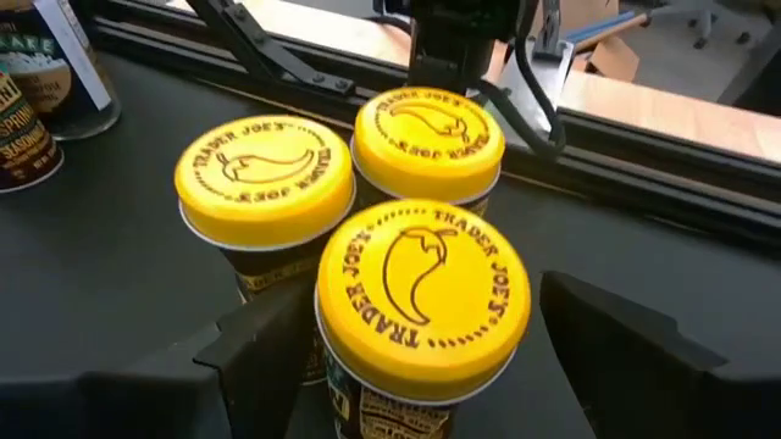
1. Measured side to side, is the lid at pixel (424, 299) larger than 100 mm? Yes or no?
No.
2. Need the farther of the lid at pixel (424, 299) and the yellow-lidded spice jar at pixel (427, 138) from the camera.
The yellow-lidded spice jar.
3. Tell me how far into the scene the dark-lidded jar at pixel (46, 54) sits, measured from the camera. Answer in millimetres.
237 mm.
